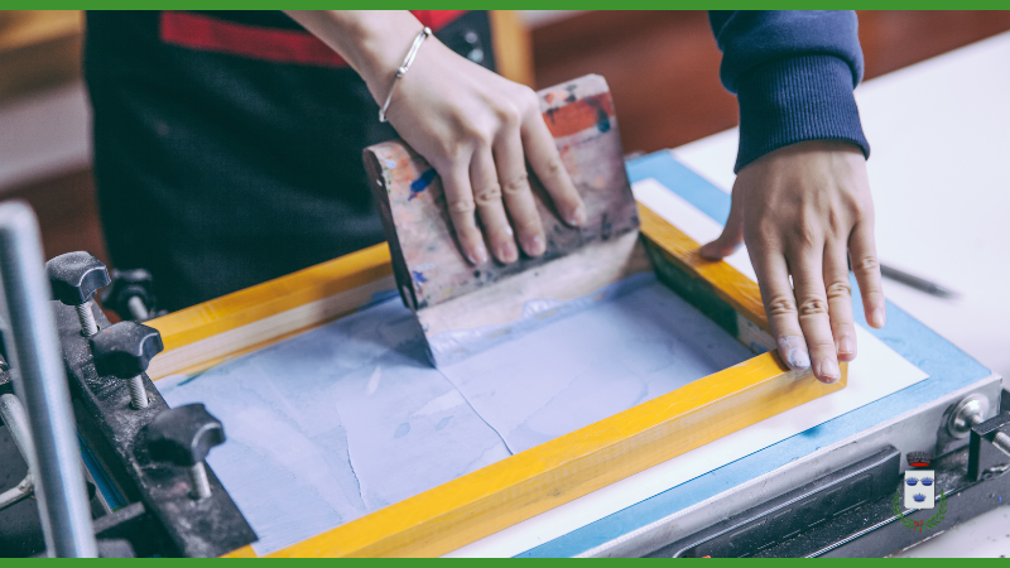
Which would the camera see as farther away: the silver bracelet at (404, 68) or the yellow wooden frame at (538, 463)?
silver bracelet

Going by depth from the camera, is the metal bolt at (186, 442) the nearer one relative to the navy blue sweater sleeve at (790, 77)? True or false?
True.

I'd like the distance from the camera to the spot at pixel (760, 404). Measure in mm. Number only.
832

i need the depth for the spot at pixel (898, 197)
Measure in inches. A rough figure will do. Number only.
43

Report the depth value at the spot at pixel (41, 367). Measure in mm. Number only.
614

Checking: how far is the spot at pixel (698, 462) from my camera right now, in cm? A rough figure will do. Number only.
82

